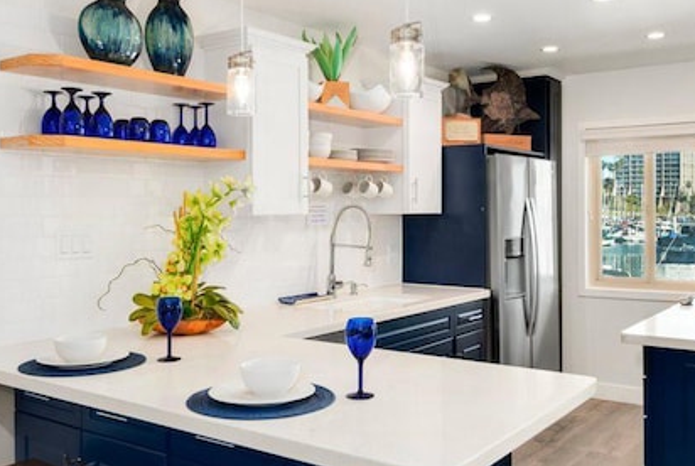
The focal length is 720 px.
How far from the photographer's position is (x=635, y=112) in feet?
16.7

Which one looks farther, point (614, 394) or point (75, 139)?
point (614, 394)

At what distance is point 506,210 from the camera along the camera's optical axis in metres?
4.56

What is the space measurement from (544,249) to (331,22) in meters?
2.18

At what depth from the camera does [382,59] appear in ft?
15.4

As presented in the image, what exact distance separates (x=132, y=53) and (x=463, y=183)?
237cm

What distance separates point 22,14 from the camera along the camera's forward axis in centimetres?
284

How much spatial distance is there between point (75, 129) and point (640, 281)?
13.5ft

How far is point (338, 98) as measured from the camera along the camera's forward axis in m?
3.91

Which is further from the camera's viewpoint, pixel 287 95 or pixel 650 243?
pixel 650 243

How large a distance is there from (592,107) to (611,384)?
81.6 inches

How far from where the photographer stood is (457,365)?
228 centimetres

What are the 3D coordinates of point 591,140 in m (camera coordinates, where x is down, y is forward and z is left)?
(-0.70, 5.32, -1.85)

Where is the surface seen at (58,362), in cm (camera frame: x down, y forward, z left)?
(40, 233, 90)

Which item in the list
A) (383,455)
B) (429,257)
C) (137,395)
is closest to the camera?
(383,455)

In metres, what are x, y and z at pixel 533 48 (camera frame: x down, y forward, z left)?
(-1.20, 4.56, -1.21)

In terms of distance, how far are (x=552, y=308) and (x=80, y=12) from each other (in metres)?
3.67

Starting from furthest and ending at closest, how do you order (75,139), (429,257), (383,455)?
(429,257), (75,139), (383,455)

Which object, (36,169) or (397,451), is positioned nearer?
(397,451)

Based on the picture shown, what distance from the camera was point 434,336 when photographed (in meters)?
3.92

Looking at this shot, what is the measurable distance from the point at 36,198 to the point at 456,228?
2603 mm

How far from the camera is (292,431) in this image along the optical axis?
162 cm

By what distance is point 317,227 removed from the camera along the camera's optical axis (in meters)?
4.17
